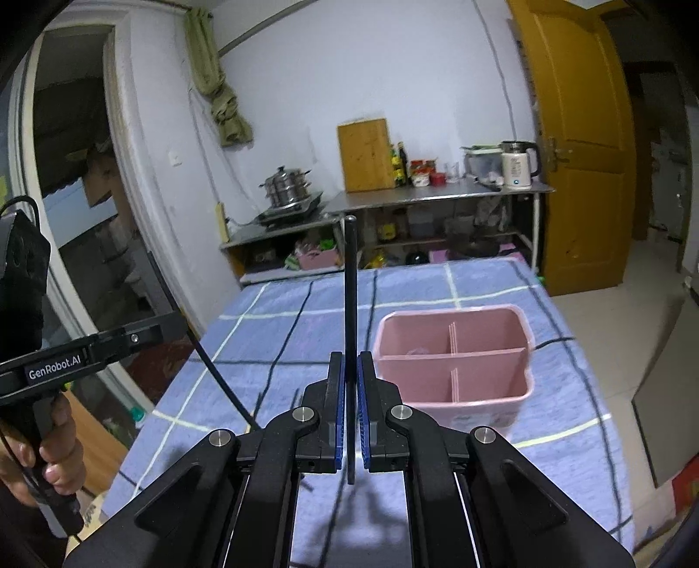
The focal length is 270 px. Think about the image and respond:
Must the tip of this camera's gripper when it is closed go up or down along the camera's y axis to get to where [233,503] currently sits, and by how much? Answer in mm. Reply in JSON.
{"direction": "down", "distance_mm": 23}

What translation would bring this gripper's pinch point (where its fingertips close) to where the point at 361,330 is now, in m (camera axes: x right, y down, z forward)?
(0.024, 0.029, 0.352)

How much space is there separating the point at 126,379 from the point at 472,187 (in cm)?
188.3

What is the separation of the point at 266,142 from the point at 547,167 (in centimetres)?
167.9

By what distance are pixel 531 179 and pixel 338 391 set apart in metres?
1.497

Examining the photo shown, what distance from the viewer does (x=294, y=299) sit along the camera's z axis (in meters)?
0.638

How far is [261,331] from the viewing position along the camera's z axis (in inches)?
21.80

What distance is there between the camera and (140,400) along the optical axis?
87.7 centimetres

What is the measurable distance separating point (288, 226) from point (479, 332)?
1.215 m

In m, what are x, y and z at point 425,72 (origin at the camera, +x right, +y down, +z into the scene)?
(0.456, -1.295, 1.127)

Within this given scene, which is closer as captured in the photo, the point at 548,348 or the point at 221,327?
the point at 548,348

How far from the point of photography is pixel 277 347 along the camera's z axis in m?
0.500

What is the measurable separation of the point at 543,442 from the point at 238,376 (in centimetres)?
48.6

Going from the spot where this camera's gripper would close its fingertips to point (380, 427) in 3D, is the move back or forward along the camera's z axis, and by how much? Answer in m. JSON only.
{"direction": "back", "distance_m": 0.053}

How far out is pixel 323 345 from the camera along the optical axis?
474mm

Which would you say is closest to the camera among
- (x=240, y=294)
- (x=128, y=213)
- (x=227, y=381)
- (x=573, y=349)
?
(x=573, y=349)

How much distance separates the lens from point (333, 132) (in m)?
1.439

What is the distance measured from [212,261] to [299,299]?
3.321 feet

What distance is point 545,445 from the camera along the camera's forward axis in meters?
0.210

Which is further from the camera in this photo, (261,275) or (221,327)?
(261,275)

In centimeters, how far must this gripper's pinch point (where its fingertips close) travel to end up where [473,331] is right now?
18.9

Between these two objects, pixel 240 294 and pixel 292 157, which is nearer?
pixel 240 294

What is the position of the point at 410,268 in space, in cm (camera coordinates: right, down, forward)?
(14.8, -5.9, 61.6)

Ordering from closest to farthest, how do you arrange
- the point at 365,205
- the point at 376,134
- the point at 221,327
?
the point at 221,327 → the point at 365,205 → the point at 376,134

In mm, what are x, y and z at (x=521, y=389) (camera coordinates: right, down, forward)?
(167, 91, 206)

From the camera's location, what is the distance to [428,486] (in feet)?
0.166

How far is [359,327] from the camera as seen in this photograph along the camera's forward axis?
0.491 metres
